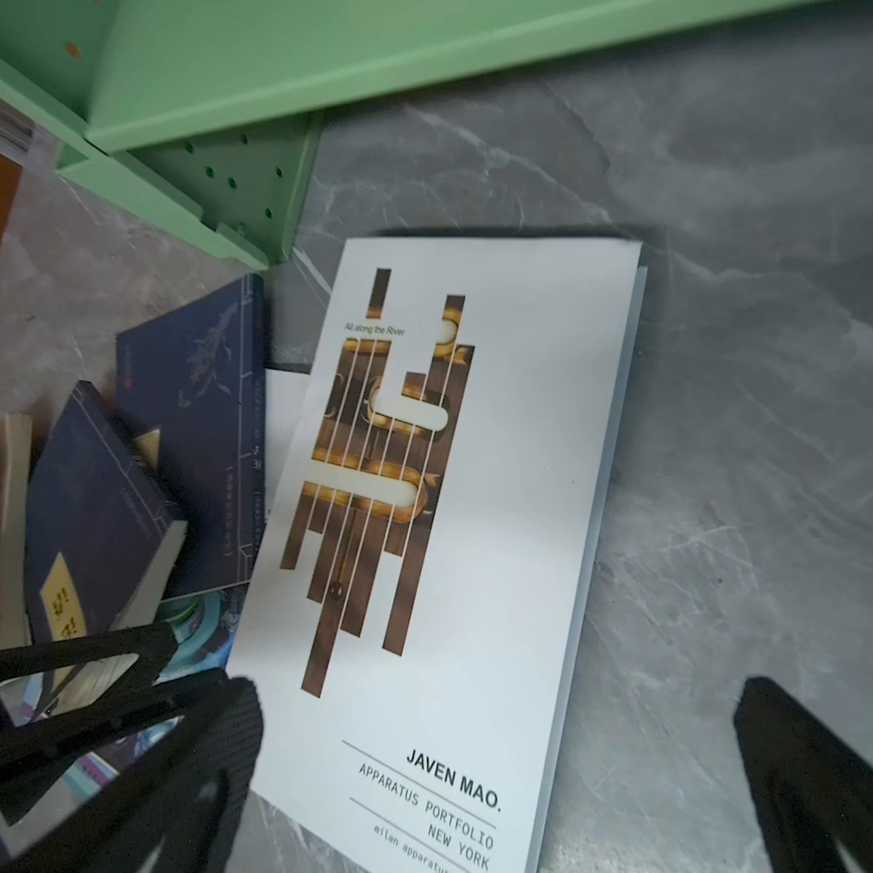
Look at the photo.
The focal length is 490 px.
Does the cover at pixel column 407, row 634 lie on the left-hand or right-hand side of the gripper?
left
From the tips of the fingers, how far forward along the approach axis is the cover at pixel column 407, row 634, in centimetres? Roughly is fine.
approx. 10 centimetres
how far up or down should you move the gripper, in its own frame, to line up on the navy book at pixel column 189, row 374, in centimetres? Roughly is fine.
3 centimetres down
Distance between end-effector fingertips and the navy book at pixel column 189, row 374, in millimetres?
approx. 321 millimetres
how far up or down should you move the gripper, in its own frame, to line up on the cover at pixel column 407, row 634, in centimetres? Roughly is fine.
9 centimetres down
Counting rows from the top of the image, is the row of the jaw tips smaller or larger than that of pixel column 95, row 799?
smaller
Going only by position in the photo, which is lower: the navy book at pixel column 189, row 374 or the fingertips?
the fingertips
